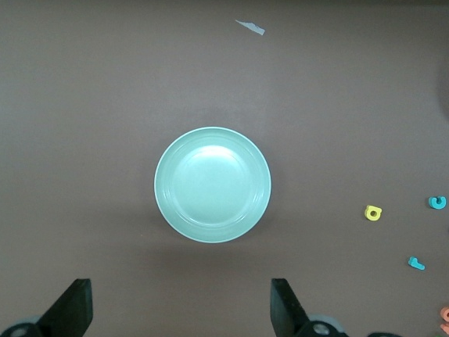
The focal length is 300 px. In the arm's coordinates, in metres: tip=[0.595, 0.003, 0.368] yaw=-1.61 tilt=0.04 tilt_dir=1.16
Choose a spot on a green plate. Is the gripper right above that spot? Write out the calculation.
Green plate: pixel (213, 183)
Spot straight below the gripper: (203, 190)
Error right in the image ~ 0.018 m
Error up in the image ~ 0.012 m
Image right, in the arm's axes = (cos(yaw), sin(yaw)) = (cos(-1.61), sin(-1.61)) = (-0.039, -0.999)
Image up, in the arm's axes = (-sin(yaw), cos(yaw)) = (0.999, -0.039)
Move = error right * image right + error up * image up = 0.018 * (-0.039, -0.999) + 0.012 * (0.999, -0.039) = (0.011, -0.018) m
Goal = tip + move = (0.595, 0.003) + (0.011, -0.018) = (0.606, -0.015) m
Length of the move = sqrt(0.011**2 + (-0.018)**2) = 0.021 m
Lined up (within 0.02 m)? 0.021 >= 0.02, so no
